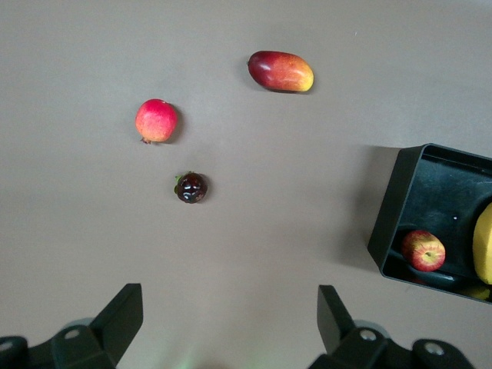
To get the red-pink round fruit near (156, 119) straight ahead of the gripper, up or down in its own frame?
Up.
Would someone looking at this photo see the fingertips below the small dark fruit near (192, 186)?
Yes.
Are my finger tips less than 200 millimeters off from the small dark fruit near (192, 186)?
No.
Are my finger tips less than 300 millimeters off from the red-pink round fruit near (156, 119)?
No.
